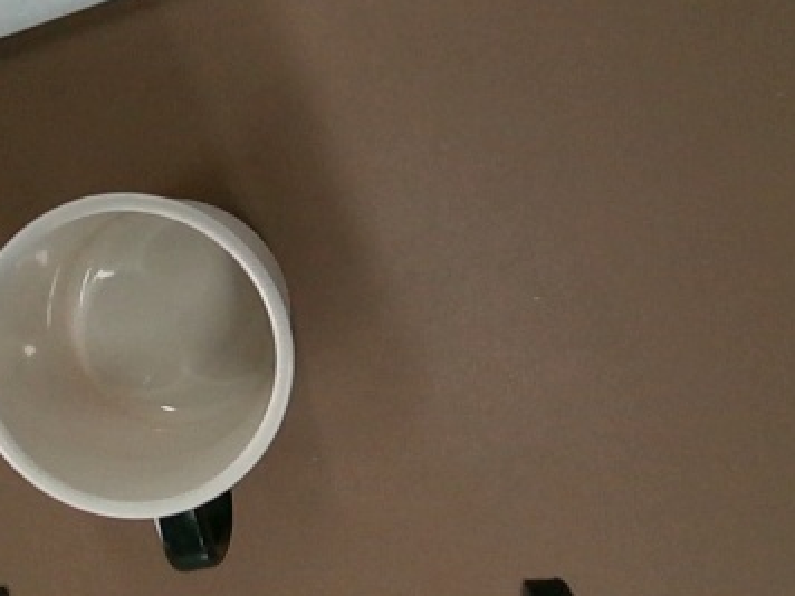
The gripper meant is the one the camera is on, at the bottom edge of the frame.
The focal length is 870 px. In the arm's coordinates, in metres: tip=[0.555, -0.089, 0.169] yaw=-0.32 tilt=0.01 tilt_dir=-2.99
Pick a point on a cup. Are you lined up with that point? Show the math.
Cup: pixel (130, 356)
Going straight down, the gripper lands at: (298, 380)
Offset right in the picture ≈ -0.064 m
Offset up in the picture ≈ 0.011 m
Picture right, in the arm's axes = (cos(yaw), sin(yaw)) = (cos(-0.32), sin(-0.32)) = (0.949, -0.315)
Picture up, in the arm's axes = (-sin(yaw), cos(yaw)) = (0.315, 0.949)
Move = offset right × picture right + offset up × picture up = -0.064 × (0.949, -0.315) + 0.011 × (0.315, 0.949) = (-0.057, 0.031) m
New position = tip + move = (0.555, -0.089) + (-0.057, 0.031) = (0.498, -0.058) m
Distance to move = √((-0.057)² + 0.031²) = 0.065 m
Lined up (within 0.02 m)? 0.065 ≥ 0.02, so no
